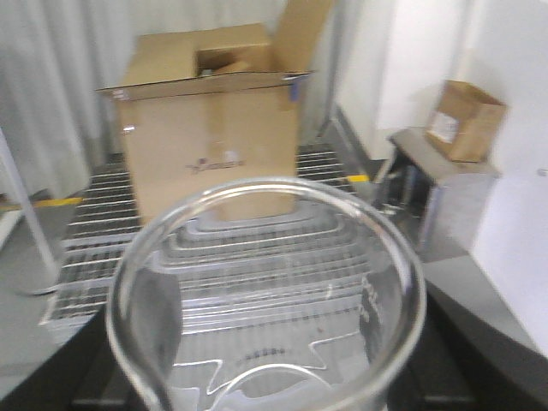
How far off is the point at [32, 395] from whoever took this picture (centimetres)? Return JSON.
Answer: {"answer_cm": 7.6}
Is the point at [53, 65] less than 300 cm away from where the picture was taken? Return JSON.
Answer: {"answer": true}
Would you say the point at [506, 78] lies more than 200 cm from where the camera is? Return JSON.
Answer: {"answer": false}
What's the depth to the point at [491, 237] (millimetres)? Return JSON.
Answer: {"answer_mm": 1451}
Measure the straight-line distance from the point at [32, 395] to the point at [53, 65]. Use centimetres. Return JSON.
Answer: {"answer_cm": 180.9}
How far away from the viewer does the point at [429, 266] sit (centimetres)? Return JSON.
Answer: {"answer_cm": 155.3}
